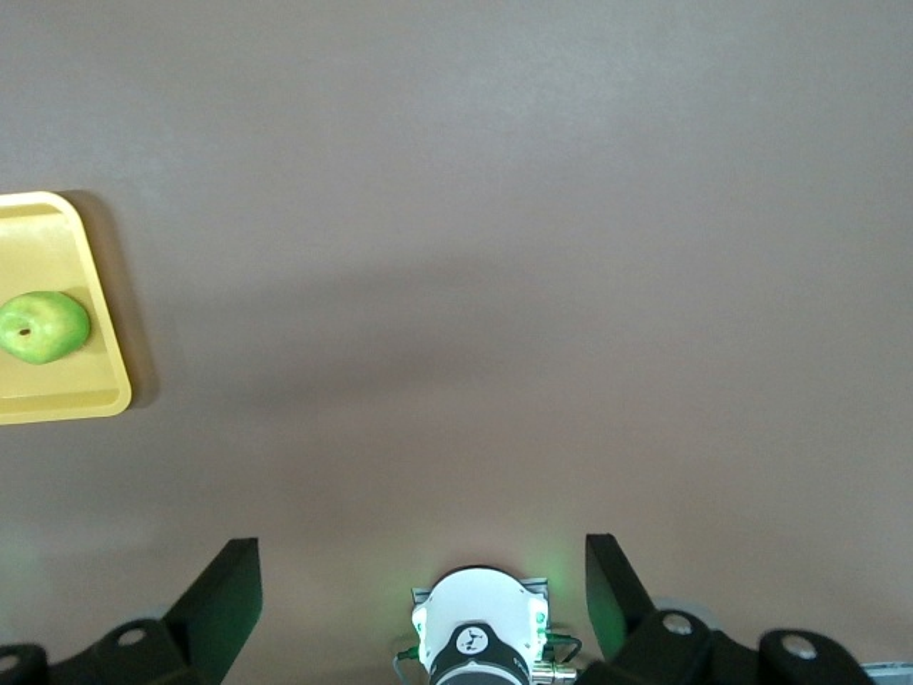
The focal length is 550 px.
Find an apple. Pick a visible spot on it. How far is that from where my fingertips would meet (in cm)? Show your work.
Where the fingertips would meet: at (423, 545), depth ≈ 16.4 cm
Apple: at (43, 326), depth ≈ 58.9 cm
Forward = object depth - fingertip depth = 58.9 - 16.4 = 42.5 cm
Right of the fingertips ≈ -43.8 cm
Down from the fingertips ≈ -8.0 cm
Distance = √(forward² + right² + down²) = √(42.5² + (-43.8)² + (-8.0)²) = 61.6 cm
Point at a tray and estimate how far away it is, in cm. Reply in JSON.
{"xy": [63, 394], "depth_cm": 68.3}
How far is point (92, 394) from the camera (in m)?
0.68
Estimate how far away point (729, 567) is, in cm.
73.5
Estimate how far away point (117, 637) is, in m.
0.10
